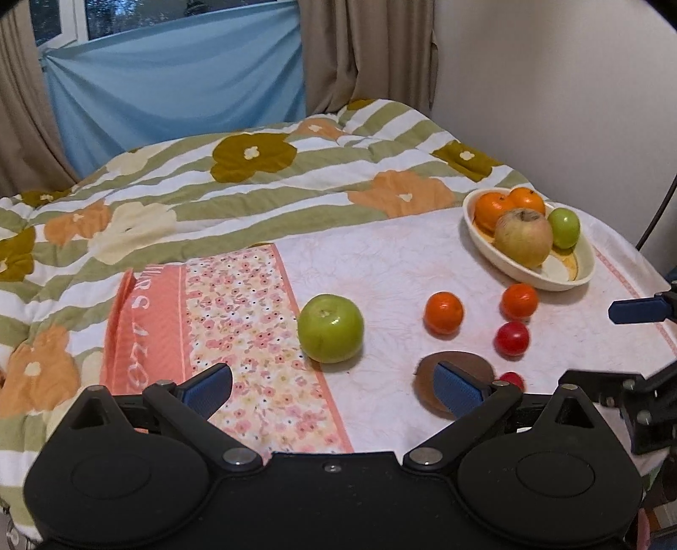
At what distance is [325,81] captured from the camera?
3.599 feet

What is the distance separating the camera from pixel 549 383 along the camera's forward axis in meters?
0.234

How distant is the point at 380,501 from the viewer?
0.152ft

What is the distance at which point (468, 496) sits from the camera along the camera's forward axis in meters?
0.043

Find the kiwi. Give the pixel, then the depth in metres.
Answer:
(470,361), 0.218 metres

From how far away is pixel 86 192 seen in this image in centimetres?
84.3

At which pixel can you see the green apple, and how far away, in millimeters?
(331, 328), 231 millimeters

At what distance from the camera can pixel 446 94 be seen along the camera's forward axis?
1.207 metres

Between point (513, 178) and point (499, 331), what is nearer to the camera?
point (499, 331)

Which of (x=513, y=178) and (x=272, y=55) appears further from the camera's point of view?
(x=272, y=55)

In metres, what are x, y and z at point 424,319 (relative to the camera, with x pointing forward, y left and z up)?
(0.287, -0.085, -0.023)

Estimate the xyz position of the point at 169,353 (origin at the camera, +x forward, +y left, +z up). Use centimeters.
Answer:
(25.5, 14.8, -5.3)

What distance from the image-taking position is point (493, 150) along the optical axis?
1114 millimetres

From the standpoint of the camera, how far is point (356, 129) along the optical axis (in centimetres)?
110.2

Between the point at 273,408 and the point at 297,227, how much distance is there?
50.4cm

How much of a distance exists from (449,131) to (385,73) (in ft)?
1.383

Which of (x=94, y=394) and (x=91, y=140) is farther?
(x=91, y=140)

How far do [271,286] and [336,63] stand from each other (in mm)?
1164

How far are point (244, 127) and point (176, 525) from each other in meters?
1.543
